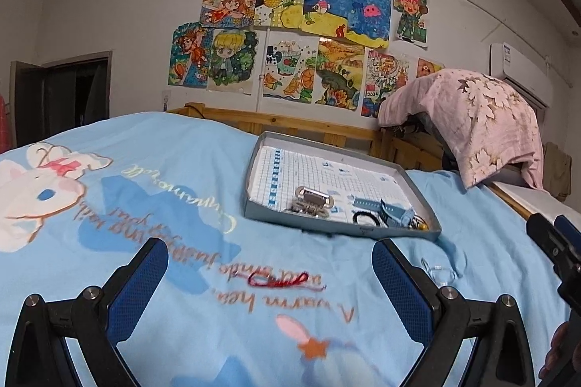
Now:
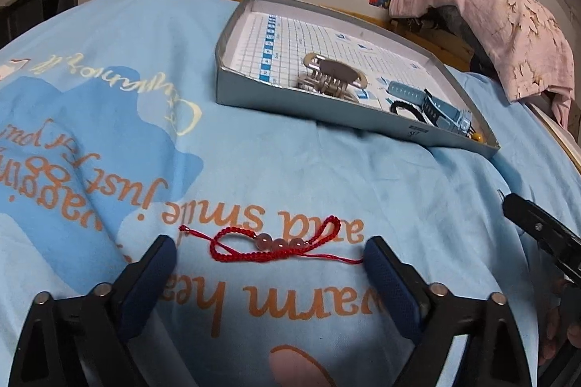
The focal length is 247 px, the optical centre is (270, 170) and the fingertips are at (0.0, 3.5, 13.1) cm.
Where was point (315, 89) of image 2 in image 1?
[302, 209]
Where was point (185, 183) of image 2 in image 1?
[230, 256]
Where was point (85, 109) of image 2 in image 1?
[169, 210]
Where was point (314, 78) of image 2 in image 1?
[302, 202]
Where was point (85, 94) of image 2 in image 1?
[167, 201]
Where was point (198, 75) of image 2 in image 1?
[232, 196]
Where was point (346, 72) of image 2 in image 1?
[320, 200]
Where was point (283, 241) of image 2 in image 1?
[281, 280]
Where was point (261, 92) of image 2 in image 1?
[270, 213]
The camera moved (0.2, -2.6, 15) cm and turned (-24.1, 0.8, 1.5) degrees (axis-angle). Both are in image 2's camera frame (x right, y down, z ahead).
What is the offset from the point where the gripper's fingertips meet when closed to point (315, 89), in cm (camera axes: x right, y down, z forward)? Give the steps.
Match in image 1: (302, 209)
Lens distortion: too large to triangulate
Estimated depth ≈ 21.1 cm
Right of the camera ≈ 4.1 cm
Down from the camera ≈ -7.3 cm
Offset = (right, down, depth) - fingertips = (4.1, -7.3, 21.1) - (0.0, 3.5, 13.1) = (4.1, -10.8, 8.0) cm
Between the fingers? no
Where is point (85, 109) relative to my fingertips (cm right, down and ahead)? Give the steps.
Match in image 1: (169, 210)
Lens distortion: too large to triangulate
Estimated depth ≈ 13.6 cm
Right of the camera ≈ -13.2 cm
Down from the camera ≈ -4.4 cm
Offset = (right, down, depth) - fingertips = (-13.2, -4.4, 13.6) - (0.0, 3.5, 13.1) = (-13.2, -7.9, 0.5) cm
Between the fingers? no
